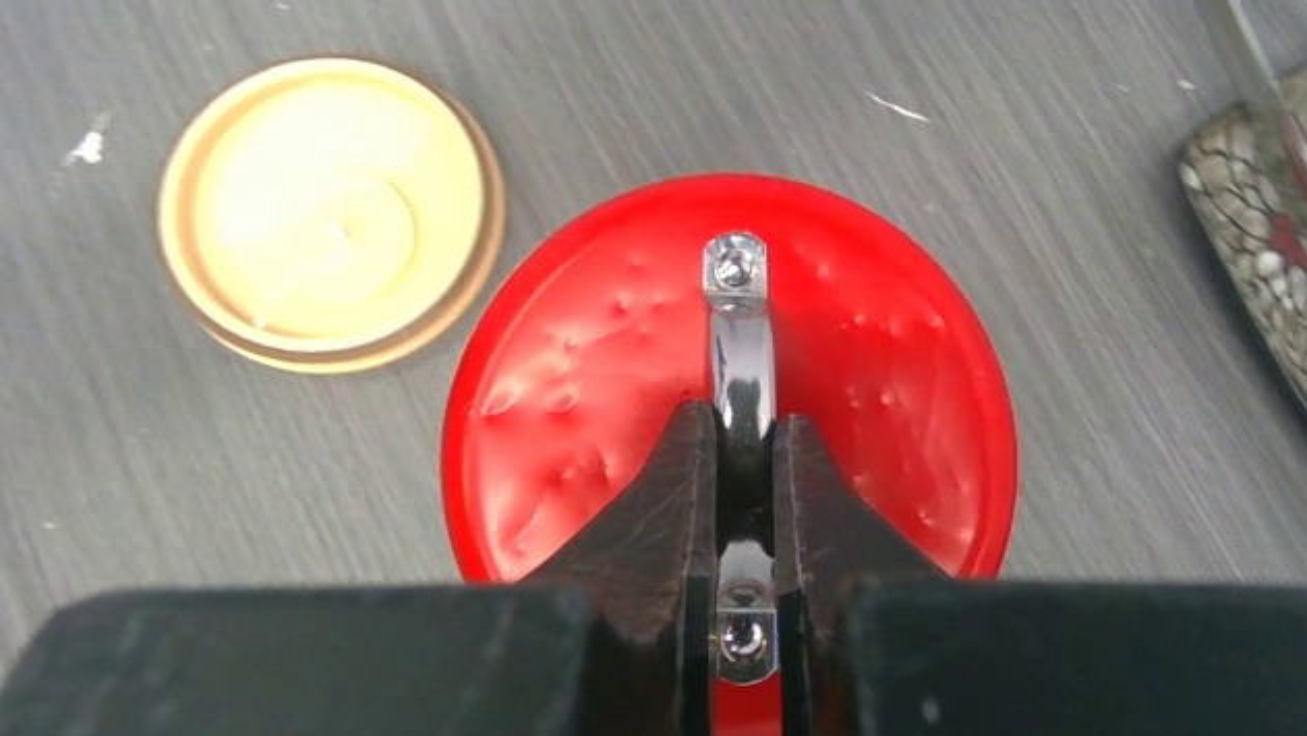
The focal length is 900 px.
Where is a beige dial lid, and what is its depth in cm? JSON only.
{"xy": [330, 210], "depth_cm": 30.8}
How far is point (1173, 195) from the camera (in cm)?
35.7
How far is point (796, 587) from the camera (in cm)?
7.7
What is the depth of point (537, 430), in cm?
15.5
